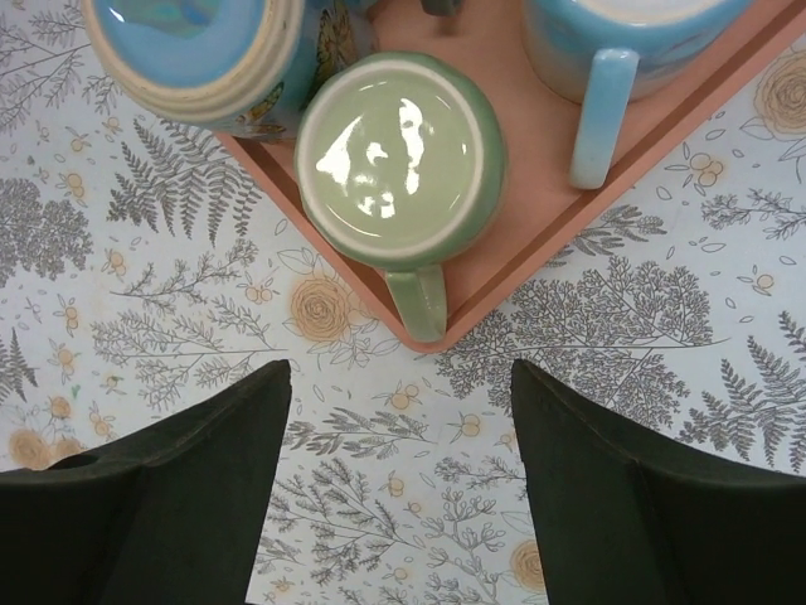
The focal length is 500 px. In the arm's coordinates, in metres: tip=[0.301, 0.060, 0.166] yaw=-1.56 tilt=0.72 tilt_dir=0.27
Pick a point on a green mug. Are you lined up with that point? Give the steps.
Green mug: at (399, 159)
Spot straight below the gripper: (444, 314)
Gap right in the image ≈ -0.009 m
Gap up in the image ≈ 0.066 m
Image right, in the arm's axes = (cos(yaw), sin(yaw)) = (cos(-1.56), sin(-1.56)) = (0.011, -1.000)
Image up, in the arm's axes = (-sin(yaw), cos(yaw)) = (1.000, 0.011)
Move = gap right × image right + gap up × image up = -0.009 × (0.011, -1.000) + 0.066 × (1.000, 0.011) = (0.066, 0.010) m
New position = tip + move = (0.301, 0.060) + (0.066, 0.010) = (0.367, 0.070) m
Distance to move = √(0.066² + 0.010²) = 0.067 m
Lined up (within 0.02 m)? 0.067 ≥ 0.02, so no
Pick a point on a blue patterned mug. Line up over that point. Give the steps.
Blue patterned mug: at (190, 52)
Spot straight below the gripper: (444, 314)
Gap right in the image ≈ -0.075 m
Gap up in the image ≈ 0.100 m
Image right, in the arm's axes = (cos(yaw), sin(yaw)) = (cos(-1.56), sin(-1.56)) = (0.011, -1.000)
Image up, in the arm's axes = (-sin(yaw), cos(yaw)) = (1.000, 0.011)
Move = gap right × image right + gap up × image up = -0.075 × (0.011, -1.000) + 0.100 × (1.000, 0.011) = (0.099, 0.076) m
New position = tip + move = (0.301, 0.060) + (0.099, 0.076) = (0.400, 0.136) m
Distance to move = √(0.099² + 0.076²) = 0.125 m
Lined up before moving (within 0.02 m)? 0.125 ≥ 0.02, so no
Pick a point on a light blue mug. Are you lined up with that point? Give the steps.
Light blue mug: at (605, 52)
Spot straight below the gripper: (444, 314)
Gap right in the image ≈ 0.060 m
Gap up in the image ≈ 0.101 m
Image right, in the arm's axes = (cos(yaw), sin(yaw)) = (cos(-1.56), sin(-1.56)) = (0.011, -1.000)
Image up, in the arm's axes = (-sin(yaw), cos(yaw)) = (1.000, 0.011)
Move = gap right × image right + gap up × image up = 0.060 × (0.011, -1.000) + 0.101 × (1.000, 0.011) = (0.102, -0.059) m
New position = tip + move = (0.301, 0.060) + (0.102, -0.059) = (0.403, 0.001) m
Distance to move = √(0.102² + (-0.059)²) = 0.118 m
Lined up (within 0.02 m)? 0.118 ≥ 0.02, so no
